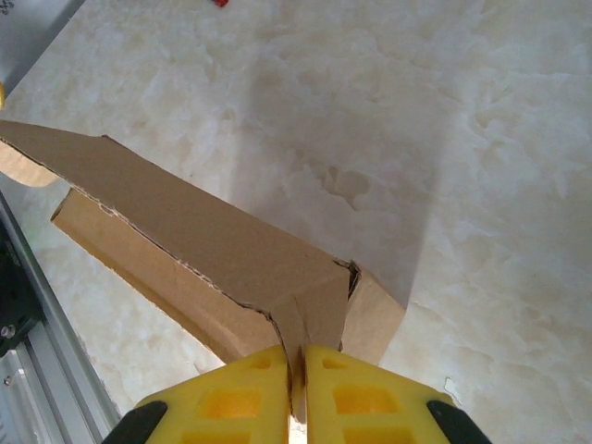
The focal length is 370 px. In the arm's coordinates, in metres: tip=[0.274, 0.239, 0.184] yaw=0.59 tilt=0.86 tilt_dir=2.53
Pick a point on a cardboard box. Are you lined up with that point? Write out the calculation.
Cardboard box: pixel (245, 286)
Spot straight below the gripper: (394, 356)
Error right in the picture ≈ -0.007 m
Error up in the picture ≈ 0.018 m
Picture right, in the arm's axes = (cos(yaw), sin(yaw)) = (cos(0.59), sin(0.59)) = (0.831, 0.556)
Picture up, in the arm's axes = (-sin(yaw), cos(yaw)) = (-0.556, 0.831)
Move = error right × picture right + error up × picture up = -0.007 × (0.831, 0.556) + 0.018 × (-0.556, 0.831) = (-0.016, 0.011) m
Goal = tip + move = (0.274, 0.239) + (-0.016, 0.011) = (0.258, 0.250) m
Distance to move = √((-0.016)² + 0.011²) = 0.019 m
Lined up (within 0.02 m)? 0.019 < 0.02, so yes
